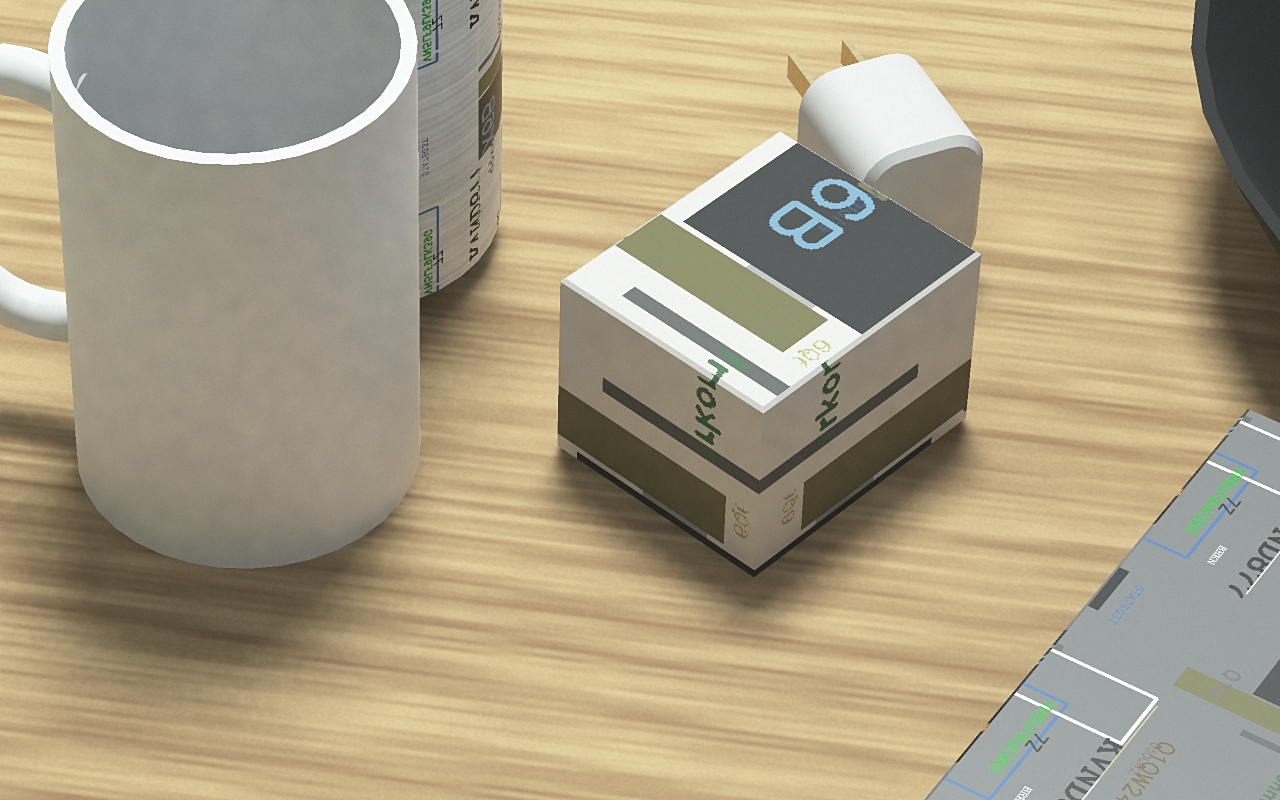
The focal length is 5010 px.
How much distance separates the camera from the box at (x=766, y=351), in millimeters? 968
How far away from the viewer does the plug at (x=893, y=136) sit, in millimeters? 1028
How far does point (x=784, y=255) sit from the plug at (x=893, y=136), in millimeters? 53
